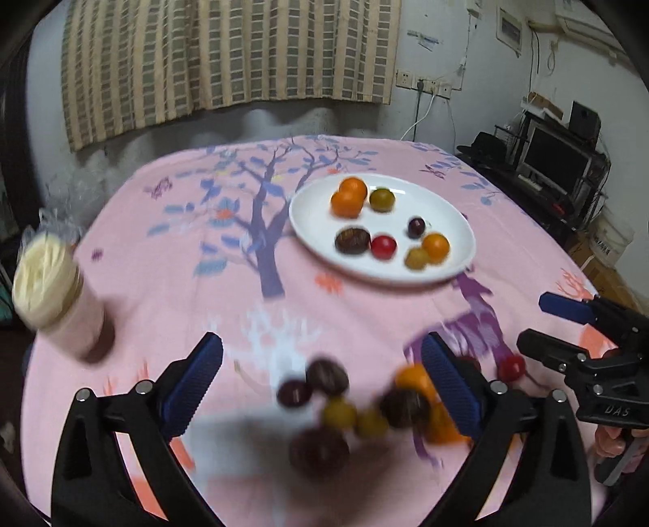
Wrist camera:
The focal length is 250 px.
Tell me whether the white plate at x=314, y=222 is left or right of the orange at x=436, y=244 in the image. Left
Given a 7 centimetres finger opening, is the red cherry tomato at x=384, y=246 narrow enough? Yes
How do I get the dark brown wrinkled fruit at x=327, y=378 to the location of the red cherry tomato at x=384, y=246? Answer in camera directions: left/right, up/down, forward/back. (in centimetres) No need to be exact. 7 centimetres right / 10 centimetres up / 11 centimetres forward
Relative to the photo, should the white plate at x=314, y=222 be pushed down or up so it arrives at the dark brown wrinkled fruit at x=327, y=378? Down
To be placed on the orange at x=436, y=244, does the dark brown wrinkled fruit at x=327, y=378 have to go down or up in the frame? Up
Depth relative to the camera, the orange at x=436, y=244 vs the dark brown wrinkled fruit at x=327, y=378: closer or farther? Farther
If the white plate at x=314, y=222 were pushed to the dark brown wrinkled fruit at x=327, y=378, would it move closer to the viewer or farther from the viewer? Closer
